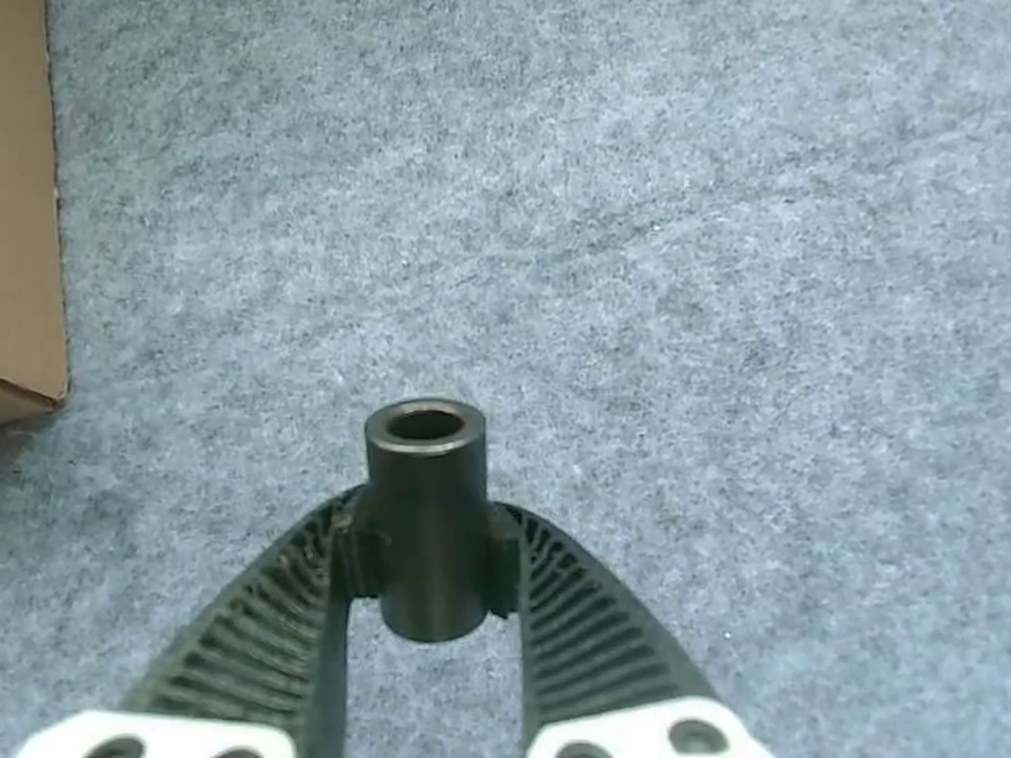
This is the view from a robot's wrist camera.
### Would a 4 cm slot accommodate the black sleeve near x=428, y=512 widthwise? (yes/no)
yes

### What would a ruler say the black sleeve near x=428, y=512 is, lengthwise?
around 3.8 cm

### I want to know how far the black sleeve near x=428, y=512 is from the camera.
around 10.6 cm

